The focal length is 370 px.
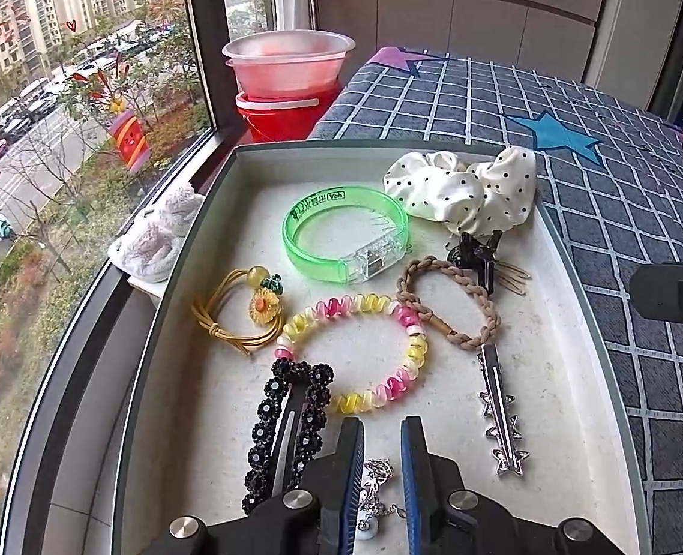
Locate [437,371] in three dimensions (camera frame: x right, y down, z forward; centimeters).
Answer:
(4.6, 4.4, 16.9)

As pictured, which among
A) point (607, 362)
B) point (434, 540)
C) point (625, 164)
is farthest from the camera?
point (625, 164)

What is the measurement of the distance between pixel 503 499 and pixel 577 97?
60.0 cm

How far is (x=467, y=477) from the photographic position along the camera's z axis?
134mm

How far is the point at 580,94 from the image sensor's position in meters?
0.466

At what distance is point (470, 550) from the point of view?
0.057 meters

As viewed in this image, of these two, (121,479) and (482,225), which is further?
(482,225)

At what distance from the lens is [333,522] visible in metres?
0.067

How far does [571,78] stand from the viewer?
117.4 cm

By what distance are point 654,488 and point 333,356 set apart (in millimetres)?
187

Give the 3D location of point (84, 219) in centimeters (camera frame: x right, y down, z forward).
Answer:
(-60.4, -16.0, 71.1)

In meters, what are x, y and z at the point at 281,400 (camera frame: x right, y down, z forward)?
(-0.026, 0.051, 0.150)

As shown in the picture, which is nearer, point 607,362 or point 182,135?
point 607,362

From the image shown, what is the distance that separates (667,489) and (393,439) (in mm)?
157

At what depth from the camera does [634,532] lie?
0.275 ft

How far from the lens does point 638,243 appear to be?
23.3 cm

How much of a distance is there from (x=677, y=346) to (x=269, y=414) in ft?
0.838

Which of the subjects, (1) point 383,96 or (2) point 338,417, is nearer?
(2) point 338,417

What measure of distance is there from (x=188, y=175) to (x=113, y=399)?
65.9 centimetres

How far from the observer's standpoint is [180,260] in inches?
7.33

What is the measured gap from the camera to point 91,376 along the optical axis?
66.7 centimetres

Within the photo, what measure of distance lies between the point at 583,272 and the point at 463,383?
0.425 feet

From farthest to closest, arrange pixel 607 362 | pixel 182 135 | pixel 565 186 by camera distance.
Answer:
pixel 182 135
pixel 565 186
pixel 607 362
